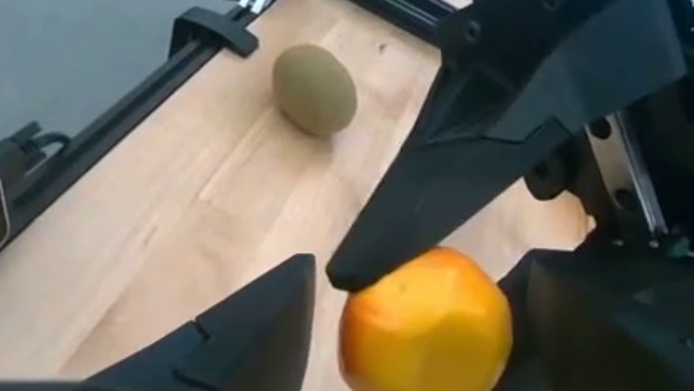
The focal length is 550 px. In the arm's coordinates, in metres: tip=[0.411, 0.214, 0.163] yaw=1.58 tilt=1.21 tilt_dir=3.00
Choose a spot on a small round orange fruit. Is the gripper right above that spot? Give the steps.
Small round orange fruit: at (424, 334)
Going straight down, the gripper lands at: (435, 275)
Offset right in the picture ≈ -0.008 m
Offset up in the picture ≈ -0.022 m
Picture right, in the arm's axes = (cos(yaw), sin(yaw)) = (cos(1.58), sin(1.58)) = (-0.009, 1.000)
Picture up, in the arm's axes = (-sin(yaw), cos(yaw)) = (-1.000, -0.009)
Move = offset right * picture right + offset up * picture up = -0.008 * (-0.009, 1.000) + (-0.022) * (-1.000, -0.009) = (0.022, -0.008) m
Target = tip + move = (0.411, 0.214) + (0.022, -0.008) = (0.433, 0.206) m
Length of the move = sqrt(0.022^2 + (-0.008)^2) = 0.023 m
Lined up (within 0.02 m)? 0.023 >= 0.02, so no
